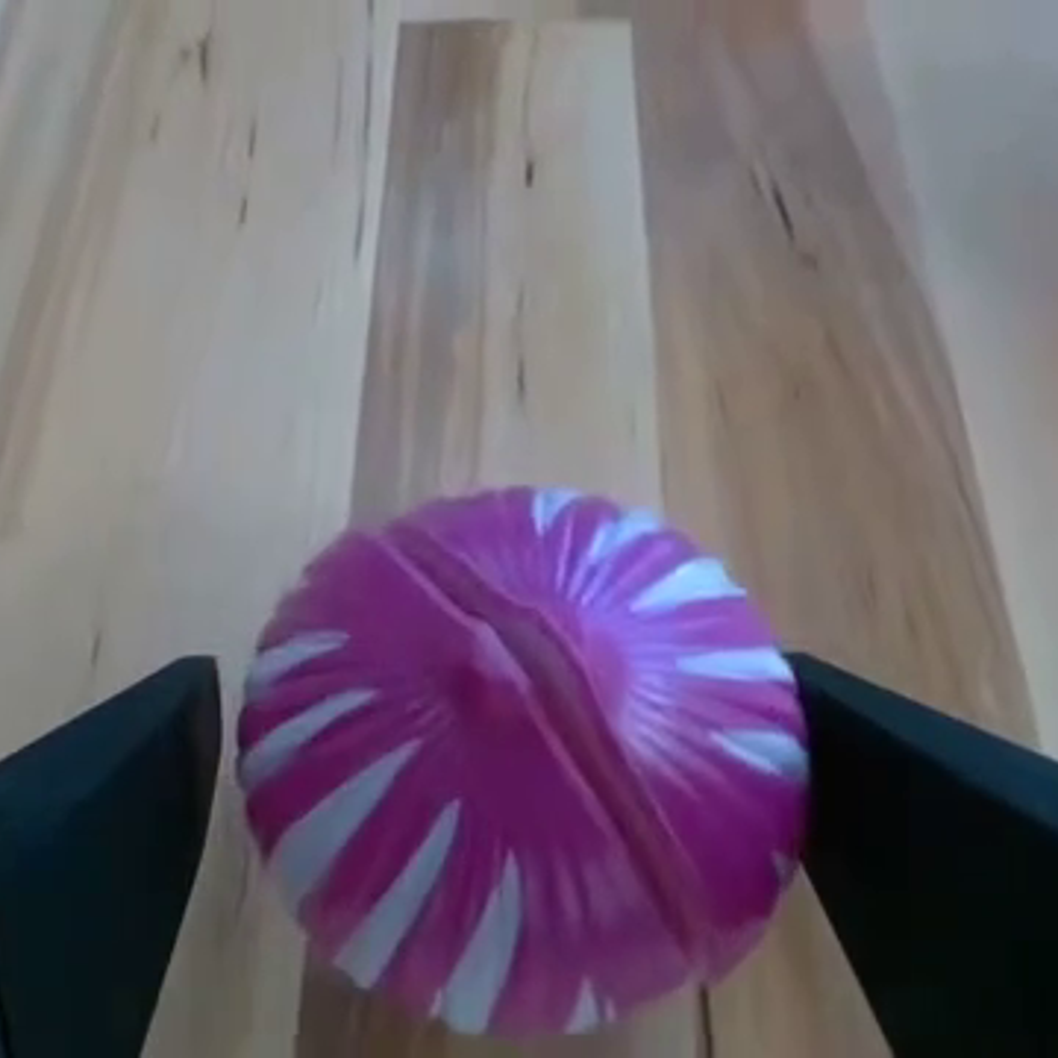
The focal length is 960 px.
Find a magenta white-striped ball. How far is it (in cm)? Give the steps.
Pixel: (521, 724)
Edge pixels: (265, 855), (785, 667)
Size in the image = √((785 − 265)² + (855 − 667)²) = 553 px
Real size ≈ 5.0 cm
Distance = focal length × real size / size in the image = 960 × 5.0 / 553 = 8.7 cm
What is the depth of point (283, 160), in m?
0.167
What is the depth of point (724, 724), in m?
0.084
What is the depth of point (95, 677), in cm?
12.6
